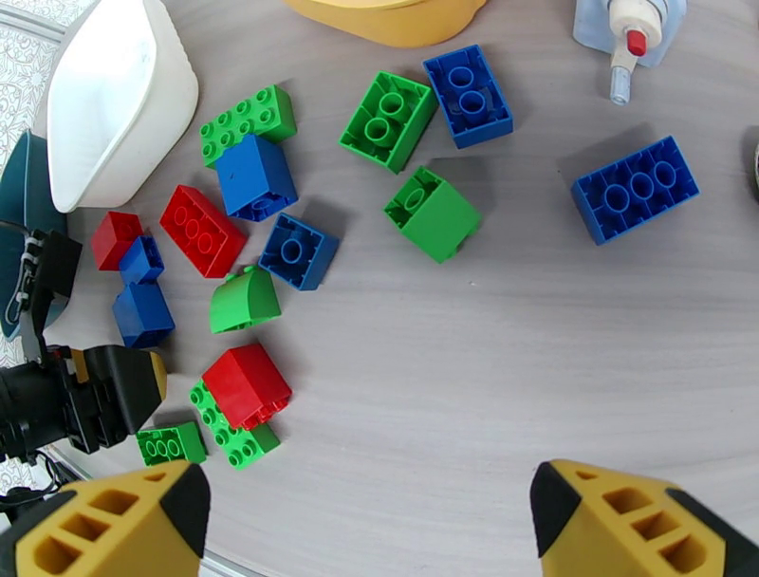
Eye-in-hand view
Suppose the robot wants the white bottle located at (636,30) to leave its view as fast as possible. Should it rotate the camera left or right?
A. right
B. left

B.

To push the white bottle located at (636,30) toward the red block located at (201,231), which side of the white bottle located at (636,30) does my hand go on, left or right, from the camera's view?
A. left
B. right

B.

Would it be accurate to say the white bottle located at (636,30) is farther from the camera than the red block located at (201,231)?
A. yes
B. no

B.

